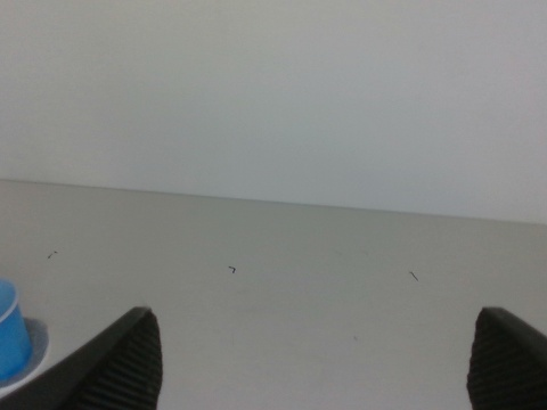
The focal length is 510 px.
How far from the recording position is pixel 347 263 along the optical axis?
23.38 inches

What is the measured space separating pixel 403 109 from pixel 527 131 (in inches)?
5.50

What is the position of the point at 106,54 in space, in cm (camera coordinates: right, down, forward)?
(-19.8, -17.9, 61.9)

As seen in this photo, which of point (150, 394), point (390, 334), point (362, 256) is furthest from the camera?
point (362, 256)

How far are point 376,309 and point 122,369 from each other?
18.49 inches

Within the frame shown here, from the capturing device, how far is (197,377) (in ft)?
1.571

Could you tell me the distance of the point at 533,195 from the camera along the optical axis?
62.5 cm

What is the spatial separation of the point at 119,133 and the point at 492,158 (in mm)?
472

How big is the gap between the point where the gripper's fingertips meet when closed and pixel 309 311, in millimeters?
427

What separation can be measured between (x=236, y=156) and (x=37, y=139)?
28.1 cm

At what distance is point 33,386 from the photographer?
0.082m

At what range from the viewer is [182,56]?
603 mm

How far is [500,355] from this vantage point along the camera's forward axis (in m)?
0.102

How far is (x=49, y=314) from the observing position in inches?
21.71

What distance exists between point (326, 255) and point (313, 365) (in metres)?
0.154

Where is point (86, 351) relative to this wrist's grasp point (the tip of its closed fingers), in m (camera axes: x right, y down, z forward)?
(-0.044, -0.006, -0.025)

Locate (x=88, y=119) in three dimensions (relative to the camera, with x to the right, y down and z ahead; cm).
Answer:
(-24.2, -11.2, 68.1)

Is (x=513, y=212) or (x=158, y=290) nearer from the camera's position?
(x=158, y=290)

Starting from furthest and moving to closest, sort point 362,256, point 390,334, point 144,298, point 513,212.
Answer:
point 513,212, point 362,256, point 144,298, point 390,334

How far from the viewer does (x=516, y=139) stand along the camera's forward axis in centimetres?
58.9

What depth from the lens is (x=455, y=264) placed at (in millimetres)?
585

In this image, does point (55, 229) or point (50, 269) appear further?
point (55, 229)

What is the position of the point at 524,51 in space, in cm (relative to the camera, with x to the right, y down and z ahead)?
(26.0, -15.9, 53.2)

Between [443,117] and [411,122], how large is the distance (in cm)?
3.6

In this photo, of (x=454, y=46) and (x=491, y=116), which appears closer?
(x=454, y=46)

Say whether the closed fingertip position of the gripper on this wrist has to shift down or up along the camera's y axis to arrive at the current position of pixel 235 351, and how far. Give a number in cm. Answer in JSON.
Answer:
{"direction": "down", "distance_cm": 10.9}

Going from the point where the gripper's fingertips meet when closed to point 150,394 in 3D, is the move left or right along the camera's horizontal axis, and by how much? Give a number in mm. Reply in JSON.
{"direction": "left", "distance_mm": 35}
